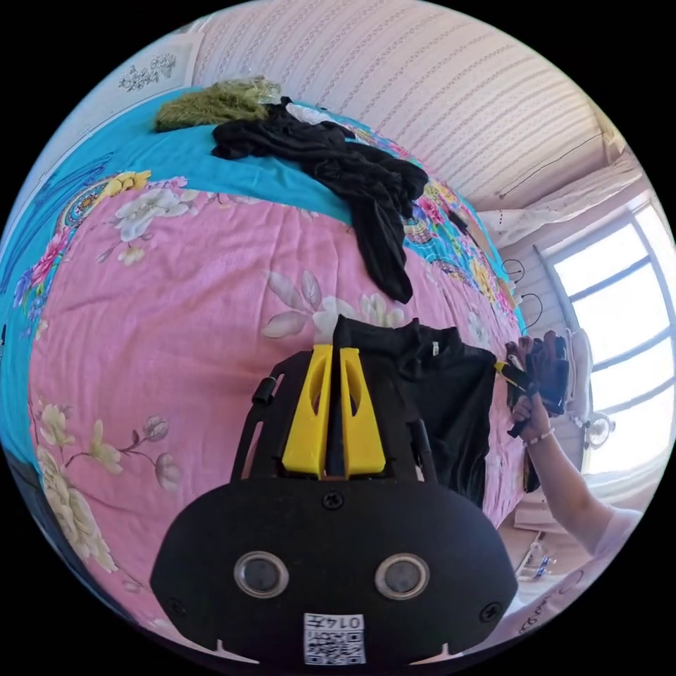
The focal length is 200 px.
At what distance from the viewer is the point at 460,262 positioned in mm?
647

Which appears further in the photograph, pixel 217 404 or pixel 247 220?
pixel 247 220

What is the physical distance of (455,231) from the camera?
2.456 feet

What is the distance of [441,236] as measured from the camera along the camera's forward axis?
24.88 inches

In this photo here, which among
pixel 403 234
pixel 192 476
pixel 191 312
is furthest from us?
pixel 403 234

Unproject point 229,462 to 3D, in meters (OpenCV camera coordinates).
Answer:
(-0.120, 0.125, 0.169)

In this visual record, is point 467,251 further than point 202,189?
Yes

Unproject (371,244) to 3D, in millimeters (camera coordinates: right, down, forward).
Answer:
(59, -197, 360)

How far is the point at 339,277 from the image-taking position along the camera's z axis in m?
0.312

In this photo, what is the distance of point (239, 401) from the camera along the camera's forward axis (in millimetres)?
196

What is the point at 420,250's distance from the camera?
1.639 feet

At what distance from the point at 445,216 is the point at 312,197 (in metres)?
0.733

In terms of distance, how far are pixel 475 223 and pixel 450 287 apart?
1.148 m

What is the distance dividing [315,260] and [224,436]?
275 mm

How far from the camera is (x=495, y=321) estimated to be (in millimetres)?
663

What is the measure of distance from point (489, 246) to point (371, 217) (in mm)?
1290

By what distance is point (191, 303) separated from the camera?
0.192 m

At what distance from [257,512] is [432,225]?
0.836m

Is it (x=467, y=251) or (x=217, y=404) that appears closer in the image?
(x=217, y=404)

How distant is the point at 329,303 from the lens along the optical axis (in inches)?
11.27

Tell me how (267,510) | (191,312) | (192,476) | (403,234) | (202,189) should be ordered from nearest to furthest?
(267,510) < (192,476) < (191,312) < (202,189) < (403,234)

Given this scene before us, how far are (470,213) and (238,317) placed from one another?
1743 mm

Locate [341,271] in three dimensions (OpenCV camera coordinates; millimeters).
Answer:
(-1, -122, 318)
